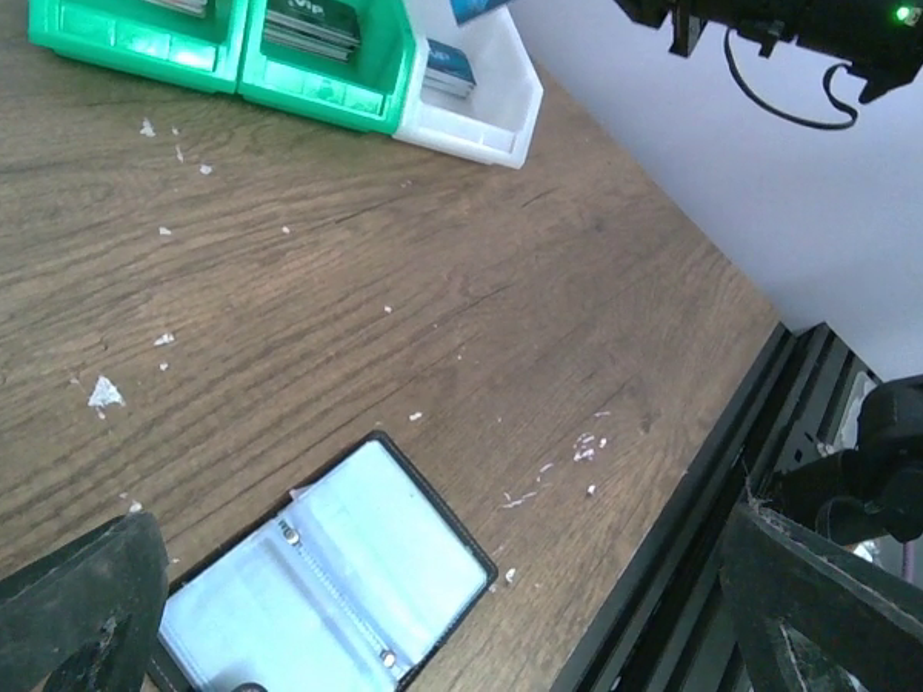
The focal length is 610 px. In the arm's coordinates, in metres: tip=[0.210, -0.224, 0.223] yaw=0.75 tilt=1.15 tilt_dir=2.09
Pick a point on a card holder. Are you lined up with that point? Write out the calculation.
Card holder: at (346, 588)
Going straight down, the gripper lands: below the image
Gap right in the image ≈ 0.050 m
Gap up in the image ≈ 0.048 m
Image right, in the arm's axes = (cos(yaw), sin(yaw)) = (cos(0.75), sin(0.75)) = (0.732, 0.682)
Image up, in the arm's axes = (-sin(yaw), cos(yaw)) = (-0.682, 0.732)
Move = gap right × image right + gap up × image up = 0.050 × (0.732, 0.682) + 0.048 × (-0.682, 0.732) = (0.004, 0.069) m
Goal = tip + move = (0.210, -0.224) + (0.004, 0.069) = (0.214, -0.155) m
Length of the move = √(0.004² + 0.069²) = 0.069 m
Lined up (within 0.02 m)? 0.069 ≥ 0.02, so no
